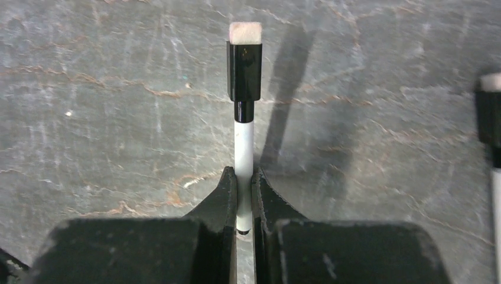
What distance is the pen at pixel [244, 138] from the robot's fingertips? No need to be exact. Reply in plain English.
About 0.04 m from the pen at pixel [244, 138].

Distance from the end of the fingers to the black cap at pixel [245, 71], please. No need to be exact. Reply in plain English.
0.07 m in a straight line.

